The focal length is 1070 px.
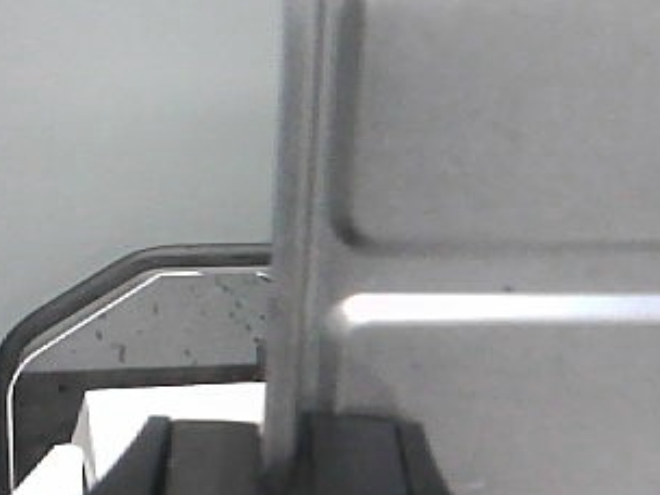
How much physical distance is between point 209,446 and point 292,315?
1.7 centimetres

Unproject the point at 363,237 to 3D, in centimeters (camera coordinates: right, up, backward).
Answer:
(0.3, 0.1, -11.0)

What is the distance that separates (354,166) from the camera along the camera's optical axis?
0.107 m

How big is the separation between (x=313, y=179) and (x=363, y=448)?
2.9 centimetres

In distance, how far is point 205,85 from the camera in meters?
0.973

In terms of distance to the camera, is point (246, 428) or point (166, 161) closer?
point (246, 428)

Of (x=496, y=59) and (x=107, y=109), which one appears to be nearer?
(x=496, y=59)

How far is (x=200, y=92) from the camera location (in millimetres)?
973

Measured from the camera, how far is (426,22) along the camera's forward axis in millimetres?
107

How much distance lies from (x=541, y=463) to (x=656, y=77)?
4.6 cm

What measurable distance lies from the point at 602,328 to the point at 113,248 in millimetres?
887

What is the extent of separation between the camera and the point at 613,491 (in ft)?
0.422

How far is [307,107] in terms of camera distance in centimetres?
10.8

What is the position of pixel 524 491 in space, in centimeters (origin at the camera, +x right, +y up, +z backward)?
(2.3, -2.9, -12.6)

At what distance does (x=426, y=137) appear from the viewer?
10.8 centimetres

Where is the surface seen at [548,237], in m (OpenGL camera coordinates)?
(0.023, 0.001, -0.114)

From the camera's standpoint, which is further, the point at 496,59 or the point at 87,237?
the point at 87,237

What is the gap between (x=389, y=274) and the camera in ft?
0.369

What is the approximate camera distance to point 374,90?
0.106m

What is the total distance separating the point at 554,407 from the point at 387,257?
28 millimetres

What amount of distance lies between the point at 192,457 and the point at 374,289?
26 mm
